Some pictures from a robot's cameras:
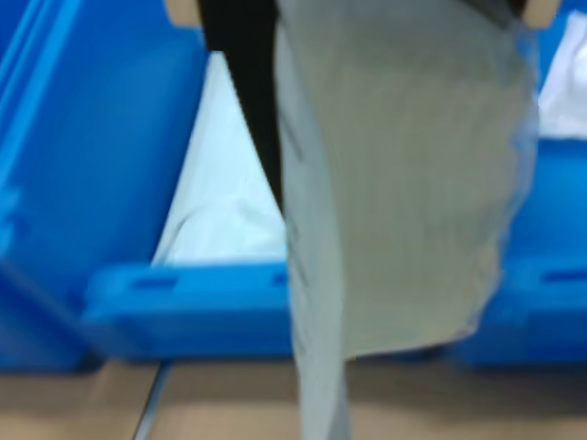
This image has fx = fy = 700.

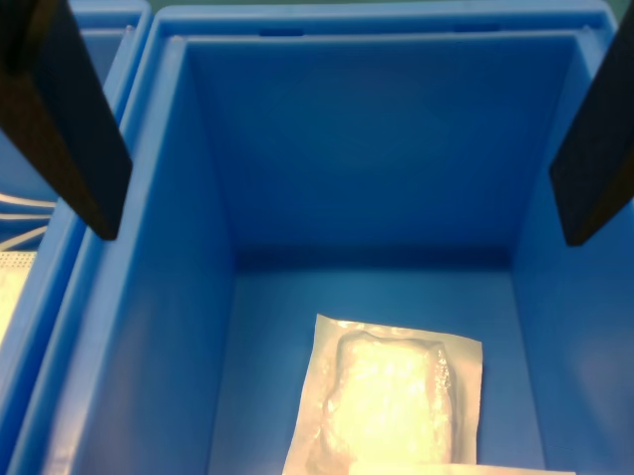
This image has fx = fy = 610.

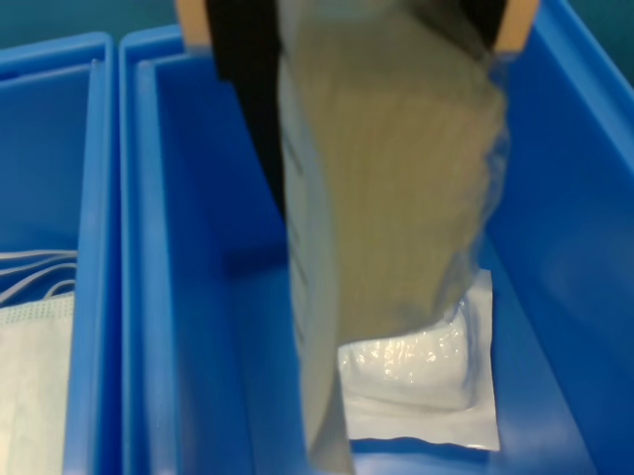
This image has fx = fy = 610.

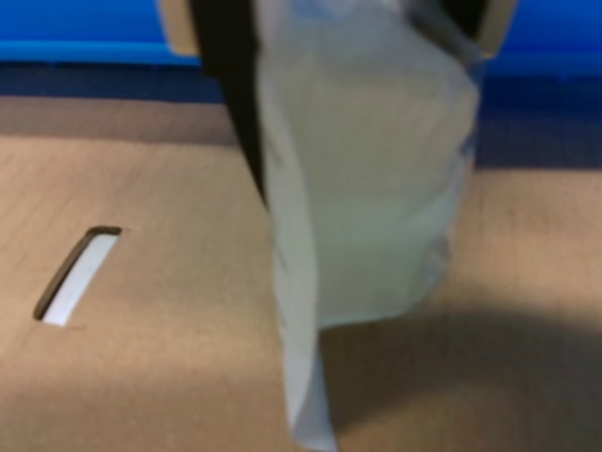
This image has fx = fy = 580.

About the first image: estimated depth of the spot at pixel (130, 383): 326 mm.
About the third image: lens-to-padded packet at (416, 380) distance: 238 mm.
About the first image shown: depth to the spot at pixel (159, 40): 368 mm.
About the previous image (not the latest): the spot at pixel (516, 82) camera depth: 230 mm.
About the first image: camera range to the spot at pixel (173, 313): 275 mm.
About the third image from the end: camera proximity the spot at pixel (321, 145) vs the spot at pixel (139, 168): The spot at pixel (139, 168).
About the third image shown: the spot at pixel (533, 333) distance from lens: 265 mm.
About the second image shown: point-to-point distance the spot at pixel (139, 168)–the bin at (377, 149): 102 mm.
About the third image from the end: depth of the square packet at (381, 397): 228 mm.
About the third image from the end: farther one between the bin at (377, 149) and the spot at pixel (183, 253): The bin at (377, 149).
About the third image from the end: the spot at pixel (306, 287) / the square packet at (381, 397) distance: 72 mm.
